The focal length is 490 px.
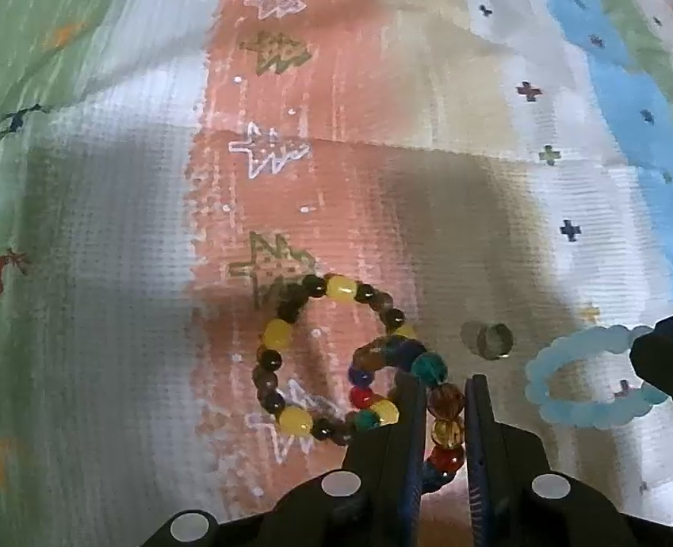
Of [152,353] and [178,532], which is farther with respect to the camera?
[152,353]

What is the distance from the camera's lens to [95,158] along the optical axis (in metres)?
0.226

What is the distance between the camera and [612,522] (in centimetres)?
6.0

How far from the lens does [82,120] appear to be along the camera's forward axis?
8.66 inches

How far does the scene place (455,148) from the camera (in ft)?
0.956

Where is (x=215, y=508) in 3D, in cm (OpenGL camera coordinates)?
(-5.4, -9.5, -18.1)

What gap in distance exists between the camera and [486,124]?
307mm

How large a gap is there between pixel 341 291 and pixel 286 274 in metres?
0.028

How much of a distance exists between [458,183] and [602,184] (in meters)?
0.124

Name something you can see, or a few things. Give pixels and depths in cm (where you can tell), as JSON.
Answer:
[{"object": "small silver ring", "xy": [493, 343]}, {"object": "multicoloured bead bracelet", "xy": [445, 414]}, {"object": "yellow-and-brown bead bracelet", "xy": [308, 353]}, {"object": "striped cloth", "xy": [78, 147], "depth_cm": 22.1}]

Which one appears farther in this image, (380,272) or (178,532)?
(380,272)

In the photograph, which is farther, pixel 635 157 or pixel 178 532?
pixel 635 157

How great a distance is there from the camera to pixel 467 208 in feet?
0.908

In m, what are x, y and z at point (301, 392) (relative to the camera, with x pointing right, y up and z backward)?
(-0.017, -0.052, -0.213)

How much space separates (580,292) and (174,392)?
238 millimetres

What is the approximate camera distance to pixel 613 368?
10.11 inches

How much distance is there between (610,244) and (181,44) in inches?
12.15

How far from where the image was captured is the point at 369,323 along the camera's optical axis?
9.22 inches
